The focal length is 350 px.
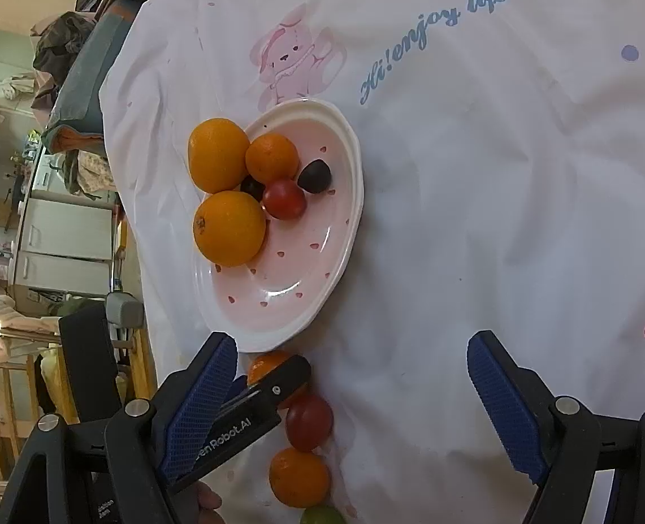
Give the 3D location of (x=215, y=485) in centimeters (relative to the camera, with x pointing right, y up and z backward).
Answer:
(-10.5, -21.0, -26.8)

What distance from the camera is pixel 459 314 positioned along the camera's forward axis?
0.162 m

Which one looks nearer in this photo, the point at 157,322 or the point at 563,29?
the point at 563,29

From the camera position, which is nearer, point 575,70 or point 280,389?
point 575,70

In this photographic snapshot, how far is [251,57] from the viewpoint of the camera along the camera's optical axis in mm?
337

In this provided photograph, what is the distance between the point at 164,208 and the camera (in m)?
0.393

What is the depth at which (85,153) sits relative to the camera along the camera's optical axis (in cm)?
72.0

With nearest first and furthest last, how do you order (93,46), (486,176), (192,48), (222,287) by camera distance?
1. (486,176)
2. (222,287)
3. (192,48)
4. (93,46)

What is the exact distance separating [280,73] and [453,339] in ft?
0.911

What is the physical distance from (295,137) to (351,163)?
0.081 meters

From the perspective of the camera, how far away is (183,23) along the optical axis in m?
0.502

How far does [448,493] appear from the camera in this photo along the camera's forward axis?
13.7 cm

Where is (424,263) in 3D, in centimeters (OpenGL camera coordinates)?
(5.4, -0.1, -18.1)

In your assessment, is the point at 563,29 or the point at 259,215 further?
the point at 259,215

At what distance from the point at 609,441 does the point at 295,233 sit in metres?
0.238

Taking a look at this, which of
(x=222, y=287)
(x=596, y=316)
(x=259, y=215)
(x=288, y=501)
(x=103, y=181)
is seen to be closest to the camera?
(x=596, y=316)

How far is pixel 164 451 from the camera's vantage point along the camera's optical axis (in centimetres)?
6.7

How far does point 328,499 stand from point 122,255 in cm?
249.9

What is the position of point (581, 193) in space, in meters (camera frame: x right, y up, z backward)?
(0.117, 0.030, -0.124)

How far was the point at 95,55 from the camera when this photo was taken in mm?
511

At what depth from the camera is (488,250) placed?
15.3 cm

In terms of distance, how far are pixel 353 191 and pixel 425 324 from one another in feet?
0.293

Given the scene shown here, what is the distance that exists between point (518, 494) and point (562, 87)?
0.203 meters
